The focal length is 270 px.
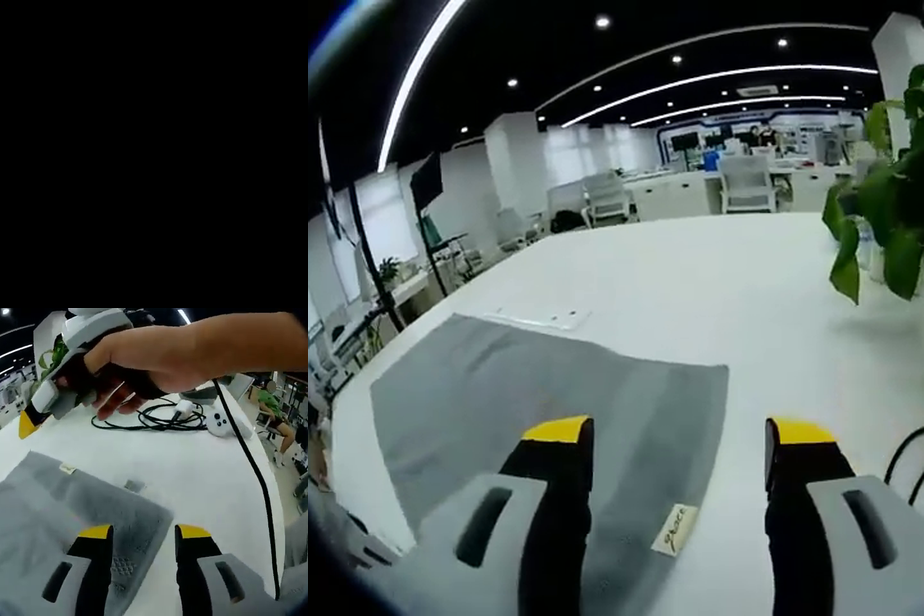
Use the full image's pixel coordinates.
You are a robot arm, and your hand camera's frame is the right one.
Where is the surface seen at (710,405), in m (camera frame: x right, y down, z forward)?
(0.080, 0.087, 0.220)

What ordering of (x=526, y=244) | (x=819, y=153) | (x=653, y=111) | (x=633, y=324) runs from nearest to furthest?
(x=633, y=324) → (x=819, y=153) → (x=526, y=244) → (x=653, y=111)

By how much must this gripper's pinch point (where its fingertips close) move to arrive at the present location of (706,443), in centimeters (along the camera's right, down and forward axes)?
(3.0, 5.7, 6.4)

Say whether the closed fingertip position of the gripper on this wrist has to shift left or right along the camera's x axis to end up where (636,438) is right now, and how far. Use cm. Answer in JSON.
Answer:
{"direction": "left", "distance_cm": 2.4}

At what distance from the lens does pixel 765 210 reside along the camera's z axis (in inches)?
78.15

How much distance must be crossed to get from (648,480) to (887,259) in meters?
0.25

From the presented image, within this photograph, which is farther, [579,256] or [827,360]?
[579,256]

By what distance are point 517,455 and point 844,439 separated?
21.7cm

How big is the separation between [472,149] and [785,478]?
5.75 meters

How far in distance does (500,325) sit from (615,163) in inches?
238.84

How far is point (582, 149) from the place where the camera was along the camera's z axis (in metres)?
5.44

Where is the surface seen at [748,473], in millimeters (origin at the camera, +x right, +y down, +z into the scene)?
(88, 121, 152)

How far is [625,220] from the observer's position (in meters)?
2.85

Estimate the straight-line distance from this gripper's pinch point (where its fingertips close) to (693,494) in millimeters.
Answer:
87

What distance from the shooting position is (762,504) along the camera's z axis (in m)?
0.13

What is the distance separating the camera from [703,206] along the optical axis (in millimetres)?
2316

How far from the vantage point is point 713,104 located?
14.874 feet

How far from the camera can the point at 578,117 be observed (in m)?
4.83

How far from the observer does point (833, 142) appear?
1.77 metres

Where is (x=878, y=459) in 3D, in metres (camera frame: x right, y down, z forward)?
(0.181, 0.118, 0.102)

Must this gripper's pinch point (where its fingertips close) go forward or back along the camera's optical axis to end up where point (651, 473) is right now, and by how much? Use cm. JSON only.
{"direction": "forward", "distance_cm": 5.7}

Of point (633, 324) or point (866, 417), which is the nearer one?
point (866, 417)

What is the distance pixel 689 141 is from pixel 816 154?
3.22 meters

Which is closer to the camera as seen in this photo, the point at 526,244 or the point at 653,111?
the point at 526,244

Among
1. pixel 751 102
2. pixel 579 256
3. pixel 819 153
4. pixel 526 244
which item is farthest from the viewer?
pixel 751 102

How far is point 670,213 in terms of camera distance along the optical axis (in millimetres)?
2550

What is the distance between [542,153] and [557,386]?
16.379 ft
